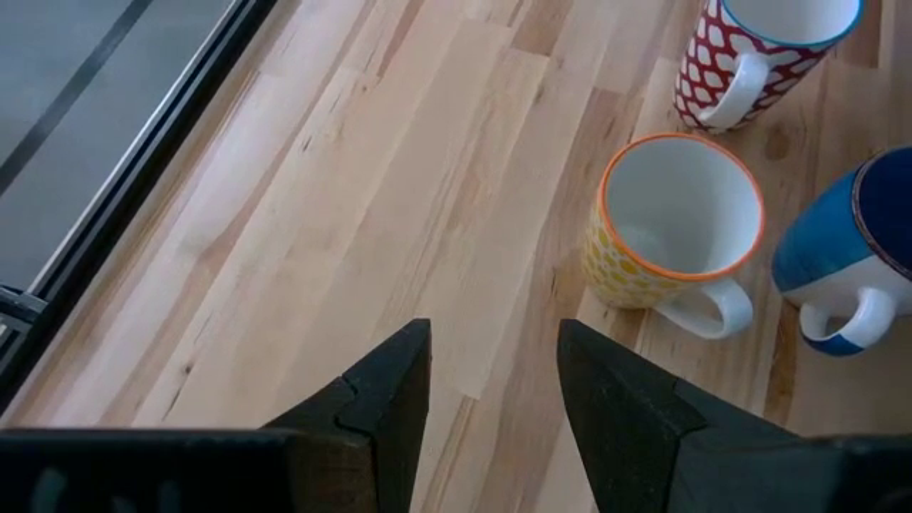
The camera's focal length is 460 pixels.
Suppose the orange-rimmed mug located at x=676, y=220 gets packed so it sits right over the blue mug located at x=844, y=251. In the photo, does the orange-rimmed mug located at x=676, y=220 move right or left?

right

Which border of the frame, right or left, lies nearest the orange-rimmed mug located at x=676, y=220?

right

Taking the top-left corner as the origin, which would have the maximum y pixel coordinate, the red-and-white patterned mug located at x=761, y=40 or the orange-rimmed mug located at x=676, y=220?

the orange-rimmed mug

